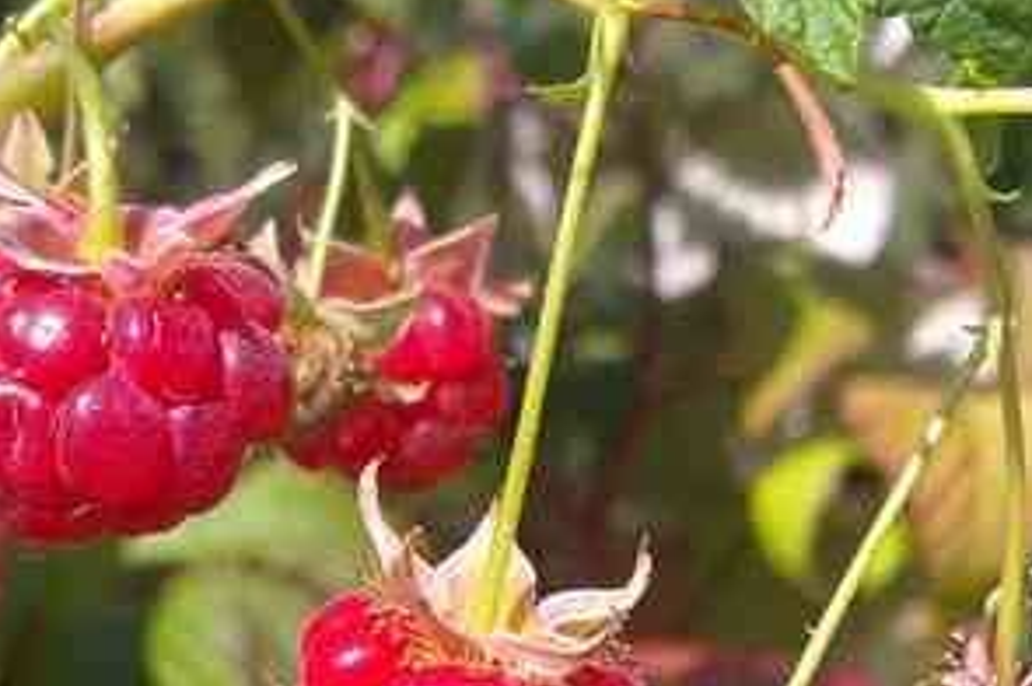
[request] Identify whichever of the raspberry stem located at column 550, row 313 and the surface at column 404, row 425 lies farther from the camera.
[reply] The surface at column 404, row 425.
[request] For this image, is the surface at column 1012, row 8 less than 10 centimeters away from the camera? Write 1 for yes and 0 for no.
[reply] 0
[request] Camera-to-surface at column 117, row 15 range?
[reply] 20.3 centimeters.
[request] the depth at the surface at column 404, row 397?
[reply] 22.2 centimeters.
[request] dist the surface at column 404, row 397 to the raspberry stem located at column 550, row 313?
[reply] 4.0 centimeters.
